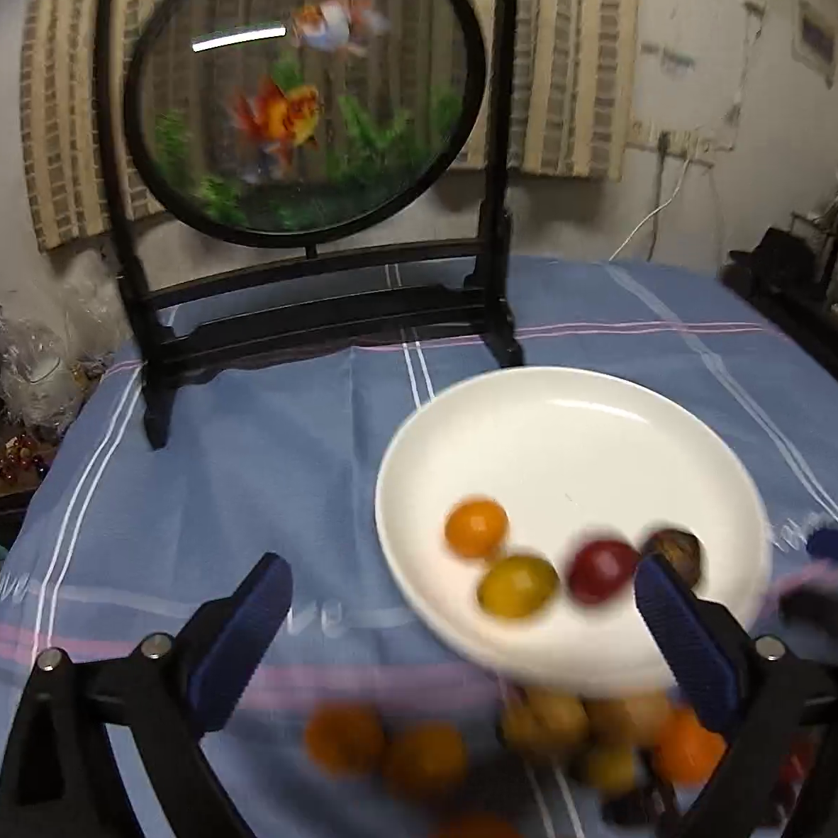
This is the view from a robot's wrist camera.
Input: One statement says the white plate at 574,437 is right of the image centre; another says it is left. Which should be accepted, the second or the first?
Output: the first
Input: Looking at a transparency of this image from the side where it reads correctly, is the white plate at 574,437 to the left or right?
Output: right
